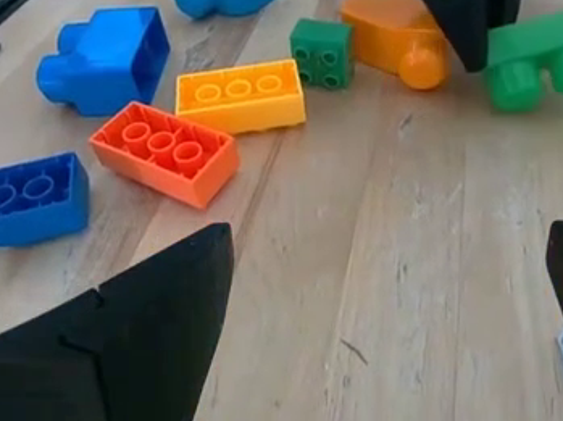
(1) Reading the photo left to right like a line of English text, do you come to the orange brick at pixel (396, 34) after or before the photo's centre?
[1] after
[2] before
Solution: [1]
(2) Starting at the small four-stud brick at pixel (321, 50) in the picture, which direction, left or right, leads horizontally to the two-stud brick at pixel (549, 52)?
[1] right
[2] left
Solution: [1]
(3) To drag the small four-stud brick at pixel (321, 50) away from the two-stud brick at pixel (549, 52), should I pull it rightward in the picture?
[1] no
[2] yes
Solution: [1]
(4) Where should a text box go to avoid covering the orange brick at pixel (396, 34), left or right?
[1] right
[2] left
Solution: [2]
